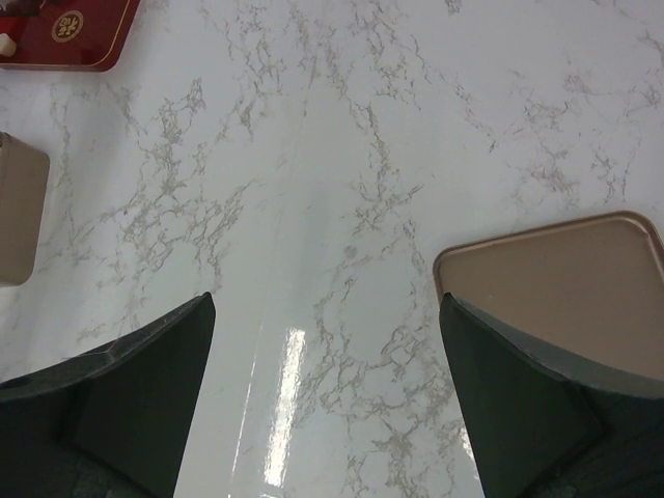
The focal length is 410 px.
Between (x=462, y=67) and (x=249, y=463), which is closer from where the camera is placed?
(x=249, y=463)

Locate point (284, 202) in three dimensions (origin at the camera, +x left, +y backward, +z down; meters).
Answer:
(0.049, -0.435, -0.051)

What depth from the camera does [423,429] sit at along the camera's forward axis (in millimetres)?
348

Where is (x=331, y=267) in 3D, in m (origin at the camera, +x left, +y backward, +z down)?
(-0.001, -0.405, 0.017)

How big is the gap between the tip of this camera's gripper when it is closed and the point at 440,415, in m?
0.252

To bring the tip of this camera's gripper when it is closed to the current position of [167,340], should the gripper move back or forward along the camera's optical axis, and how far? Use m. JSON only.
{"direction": "back", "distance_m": 0.040}

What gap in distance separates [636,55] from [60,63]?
0.710 m

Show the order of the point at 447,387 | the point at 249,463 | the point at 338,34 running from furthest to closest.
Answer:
the point at 338,34 → the point at 249,463 → the point at 447,387

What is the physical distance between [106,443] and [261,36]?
1.716ft

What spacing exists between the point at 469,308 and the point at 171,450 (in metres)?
0.096

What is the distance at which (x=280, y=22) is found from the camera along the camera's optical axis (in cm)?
50.1

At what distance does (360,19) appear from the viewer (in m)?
0.474

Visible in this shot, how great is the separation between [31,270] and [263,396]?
1.119 ft

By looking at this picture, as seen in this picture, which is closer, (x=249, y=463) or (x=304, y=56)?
(x=249, y=463)

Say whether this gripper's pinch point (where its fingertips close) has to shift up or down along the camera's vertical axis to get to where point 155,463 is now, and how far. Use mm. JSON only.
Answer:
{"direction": "down", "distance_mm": 33}

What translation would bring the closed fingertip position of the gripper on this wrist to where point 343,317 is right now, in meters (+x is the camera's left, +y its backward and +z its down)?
(-0.015, -0.240, 0.044)

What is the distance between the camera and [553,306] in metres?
0.346

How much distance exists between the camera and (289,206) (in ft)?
1.419

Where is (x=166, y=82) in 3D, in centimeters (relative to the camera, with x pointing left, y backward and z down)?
(21.2, -52.1, -21.7)

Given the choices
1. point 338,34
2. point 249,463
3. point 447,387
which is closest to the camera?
point 447,387

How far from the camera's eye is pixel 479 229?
380 millimetres

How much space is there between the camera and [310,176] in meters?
0.436

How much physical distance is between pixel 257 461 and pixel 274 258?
0.193 m

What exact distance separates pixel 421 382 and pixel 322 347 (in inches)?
3.80

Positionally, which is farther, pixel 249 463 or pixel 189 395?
pixel 249 463

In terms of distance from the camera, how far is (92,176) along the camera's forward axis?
51.0cm

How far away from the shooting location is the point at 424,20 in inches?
17.82
